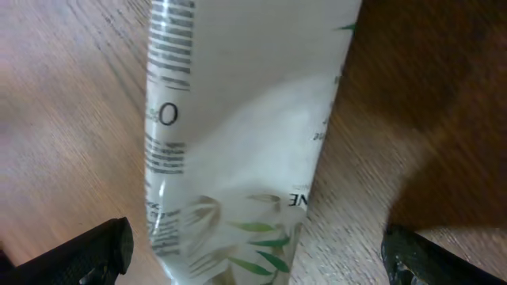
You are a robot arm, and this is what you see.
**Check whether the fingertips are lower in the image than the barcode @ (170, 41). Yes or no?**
Yes

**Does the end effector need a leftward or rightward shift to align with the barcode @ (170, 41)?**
Left

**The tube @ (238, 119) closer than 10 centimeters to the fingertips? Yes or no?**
Yes

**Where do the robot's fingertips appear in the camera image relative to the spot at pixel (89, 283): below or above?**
Above

